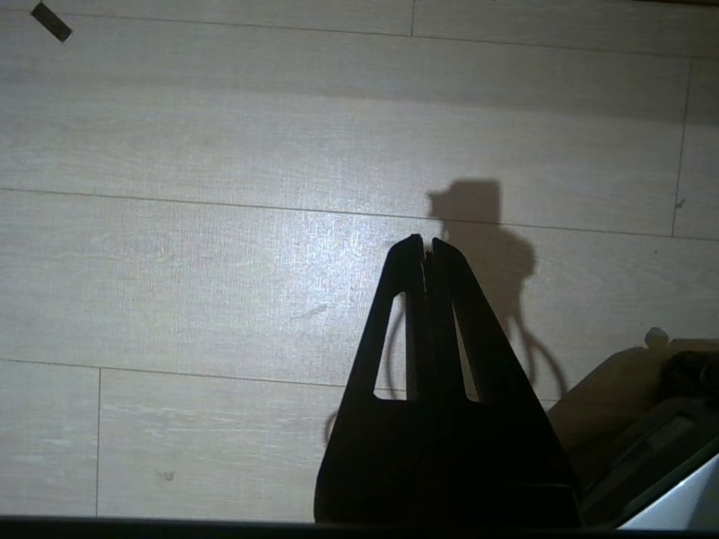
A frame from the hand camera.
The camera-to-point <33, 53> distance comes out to 55.7cm.
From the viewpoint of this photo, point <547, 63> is 52.2cm away.
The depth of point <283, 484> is 57.7cm.
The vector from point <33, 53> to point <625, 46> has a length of 65.2cm.
